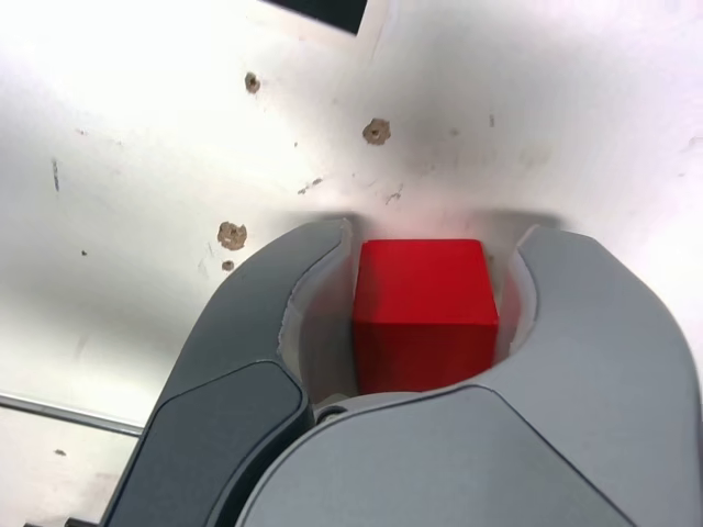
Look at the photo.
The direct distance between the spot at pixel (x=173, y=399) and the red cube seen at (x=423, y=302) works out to 0.071 metres.
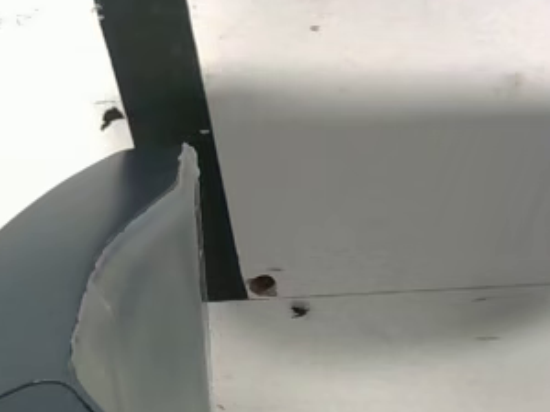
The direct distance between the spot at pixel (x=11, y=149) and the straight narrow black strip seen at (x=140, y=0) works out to 0.053 metres.
